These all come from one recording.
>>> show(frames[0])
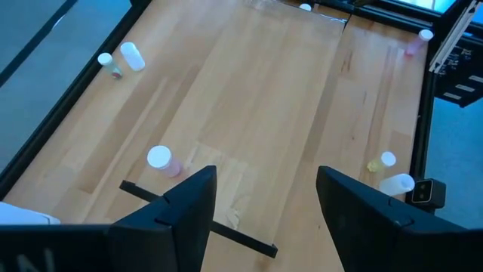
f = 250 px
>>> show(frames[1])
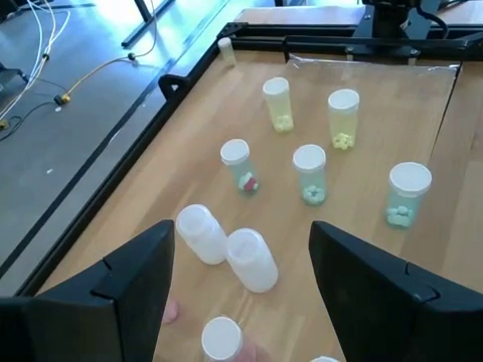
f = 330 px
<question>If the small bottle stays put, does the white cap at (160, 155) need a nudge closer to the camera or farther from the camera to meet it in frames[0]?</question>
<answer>farther</answer>
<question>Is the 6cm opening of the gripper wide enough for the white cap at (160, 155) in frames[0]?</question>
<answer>yes</answer>
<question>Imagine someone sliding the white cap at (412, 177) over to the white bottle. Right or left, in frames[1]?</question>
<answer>left</answer>
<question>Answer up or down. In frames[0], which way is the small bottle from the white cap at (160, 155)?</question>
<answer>up</answer>
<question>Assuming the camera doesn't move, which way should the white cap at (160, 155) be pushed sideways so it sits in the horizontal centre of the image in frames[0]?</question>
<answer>right</answer>
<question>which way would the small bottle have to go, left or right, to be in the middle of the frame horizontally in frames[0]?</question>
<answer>right</answer>
